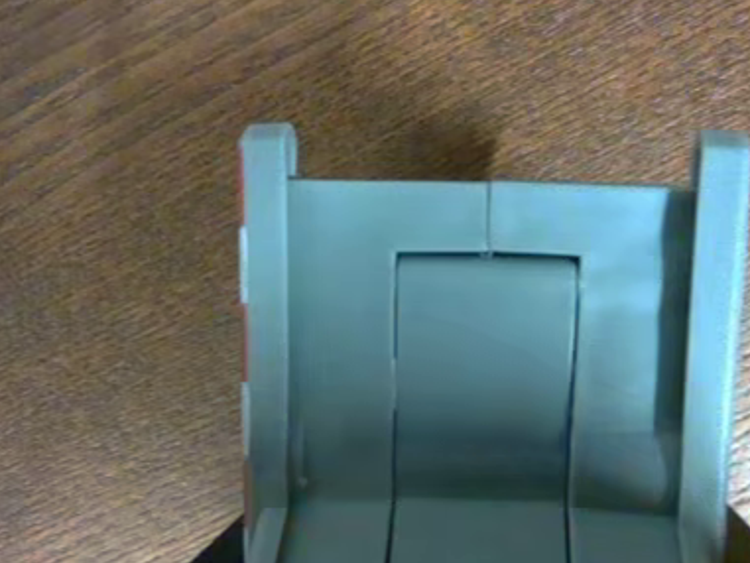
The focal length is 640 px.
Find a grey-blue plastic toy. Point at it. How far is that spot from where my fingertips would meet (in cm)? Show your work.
Where the fingertips would meet: pixel (457, 527), depth ≈ 9.5 cm
Grey-blue plastic toy: pixel (493, 321), depth ≈ 7.1 cm
Ahead = object depth - fingertip depth = 7.1 - 9.5 = -2.4 cm
Right of the fingertips ≈ 0.4 cm
Down from the fingertips ≈ -3.2 cm
Total distance = √(ahead² + right² + down²) = √((-2.4)² + 0.4² + (-3.2)²) = 4.0 cm
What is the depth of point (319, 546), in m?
0.070
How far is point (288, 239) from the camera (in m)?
0.071
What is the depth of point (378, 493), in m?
0.074
